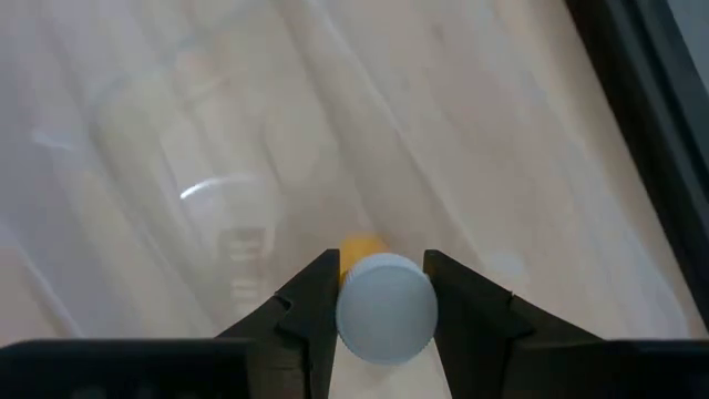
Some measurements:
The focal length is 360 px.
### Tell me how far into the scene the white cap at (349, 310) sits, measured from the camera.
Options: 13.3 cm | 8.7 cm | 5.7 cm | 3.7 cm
8.7 cm

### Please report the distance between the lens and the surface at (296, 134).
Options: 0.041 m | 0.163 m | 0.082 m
0.163 m

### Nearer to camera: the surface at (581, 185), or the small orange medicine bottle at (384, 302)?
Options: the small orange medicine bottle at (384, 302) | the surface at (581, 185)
the small orange medicine bottle at (384, 302)

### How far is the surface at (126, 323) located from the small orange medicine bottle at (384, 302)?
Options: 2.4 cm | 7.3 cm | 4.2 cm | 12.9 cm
12.9 cm

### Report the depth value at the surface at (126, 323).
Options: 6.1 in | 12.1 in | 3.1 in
6.1 in

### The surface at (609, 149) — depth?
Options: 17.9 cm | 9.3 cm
17.9 cm

